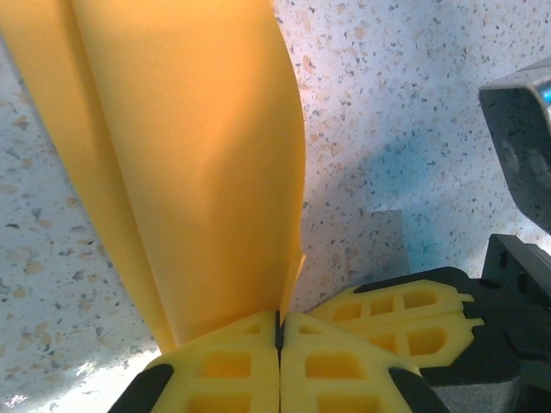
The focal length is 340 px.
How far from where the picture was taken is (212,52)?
0.274 ft

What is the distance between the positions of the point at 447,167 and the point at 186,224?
0.391ft

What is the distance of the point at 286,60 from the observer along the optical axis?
0.096 meters

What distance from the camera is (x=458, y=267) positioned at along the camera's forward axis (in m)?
0.165

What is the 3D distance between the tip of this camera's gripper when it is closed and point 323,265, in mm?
37

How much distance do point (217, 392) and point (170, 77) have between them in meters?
0.069

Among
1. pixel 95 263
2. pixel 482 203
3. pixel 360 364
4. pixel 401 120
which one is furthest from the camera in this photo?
pixel 482 203

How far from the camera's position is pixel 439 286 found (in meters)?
0.107

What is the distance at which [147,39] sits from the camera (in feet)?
0.251

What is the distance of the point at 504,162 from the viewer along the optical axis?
10.1 cm

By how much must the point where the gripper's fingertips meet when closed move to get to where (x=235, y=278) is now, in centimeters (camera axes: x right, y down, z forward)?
(-1.3, -1.4, 0.2)

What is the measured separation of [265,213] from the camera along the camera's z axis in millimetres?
96

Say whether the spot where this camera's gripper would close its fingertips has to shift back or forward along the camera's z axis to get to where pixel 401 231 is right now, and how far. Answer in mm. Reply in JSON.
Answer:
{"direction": "forward", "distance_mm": 48}

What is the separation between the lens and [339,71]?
11.4 centimetres

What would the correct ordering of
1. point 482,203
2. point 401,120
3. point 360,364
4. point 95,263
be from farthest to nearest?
point 482,203, point 401,120, point 95,263, point 360,364

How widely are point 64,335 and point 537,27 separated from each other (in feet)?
0.766

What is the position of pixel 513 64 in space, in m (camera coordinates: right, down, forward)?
(0.115, -0.068, 0.159)

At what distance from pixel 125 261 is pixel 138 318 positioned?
19mm

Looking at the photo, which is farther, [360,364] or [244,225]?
[244,225]

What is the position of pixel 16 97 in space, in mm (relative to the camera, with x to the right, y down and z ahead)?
(-58, -24, 75)

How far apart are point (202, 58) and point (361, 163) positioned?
6.9cm

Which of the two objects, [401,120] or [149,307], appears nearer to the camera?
[149,307]

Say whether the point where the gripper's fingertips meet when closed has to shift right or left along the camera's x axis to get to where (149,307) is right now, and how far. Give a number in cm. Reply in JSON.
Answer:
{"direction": "left", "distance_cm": 3.7}

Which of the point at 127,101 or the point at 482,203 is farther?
the point at 482,203

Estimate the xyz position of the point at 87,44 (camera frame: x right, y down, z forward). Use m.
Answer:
(-0.042, -0.036, 0.074)

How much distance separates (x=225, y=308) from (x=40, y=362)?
0.049 metres

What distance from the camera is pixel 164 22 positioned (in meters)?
0.078
